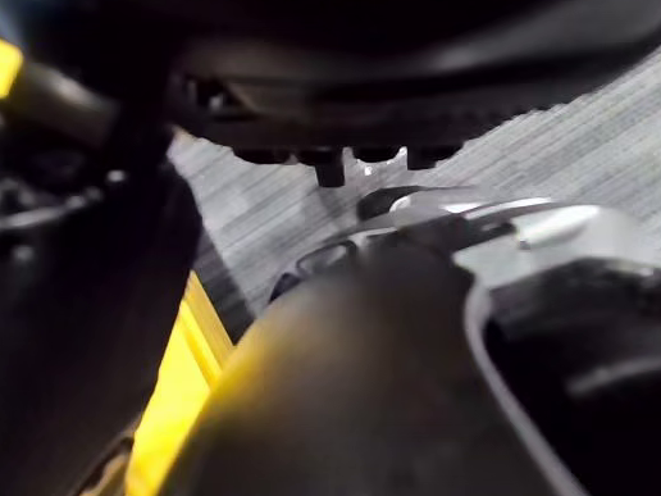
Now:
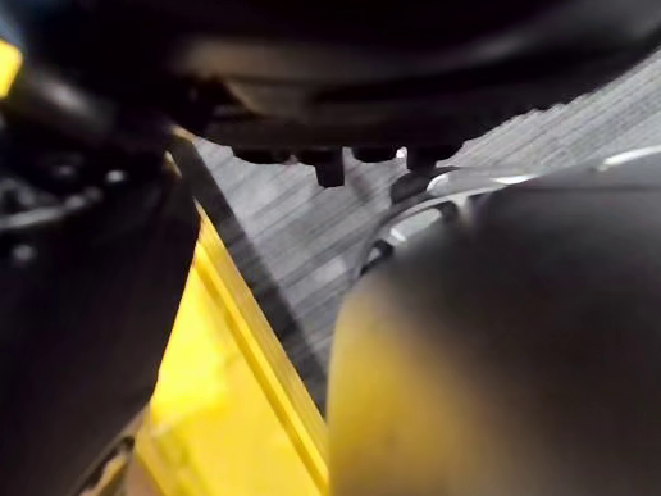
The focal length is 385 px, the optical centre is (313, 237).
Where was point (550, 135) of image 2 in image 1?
[511, 157]
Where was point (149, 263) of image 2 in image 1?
on the gripper
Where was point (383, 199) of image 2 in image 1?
[353, 216]
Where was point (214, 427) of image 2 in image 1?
[173, 439]
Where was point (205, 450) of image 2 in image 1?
[164, 462]
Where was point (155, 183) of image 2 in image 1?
on the gripper
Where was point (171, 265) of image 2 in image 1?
on the gripper
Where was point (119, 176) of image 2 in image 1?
on the gripper
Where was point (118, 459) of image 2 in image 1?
on the gripper
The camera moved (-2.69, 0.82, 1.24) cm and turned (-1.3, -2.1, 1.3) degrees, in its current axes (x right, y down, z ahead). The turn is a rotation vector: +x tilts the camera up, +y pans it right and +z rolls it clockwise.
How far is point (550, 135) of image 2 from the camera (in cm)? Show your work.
In image 1: (511, 157)
Lens distortion: small
Without the rotation = (511, 157) rotated by (1.3, 2.1, -1.3) degrees = (528, 141)
Shift in x = 528 − 550 = -22 px
Pixels from centre = 528 − 313 = 215 px
Depth = (focal length × move right − pixels from centre × move ahead) ÷ shift = (385 × (-2.69) − 215 × 1.24) ÷ (-22) = (-1035.65 − 266.6) ÷ (-22) = -1302.25 ÷ (-22) = 59.2 cm
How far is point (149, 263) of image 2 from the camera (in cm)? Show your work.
In image 1: it moves with the camera, so can't triangulate
Depth by eye ≈ 6.8 cm
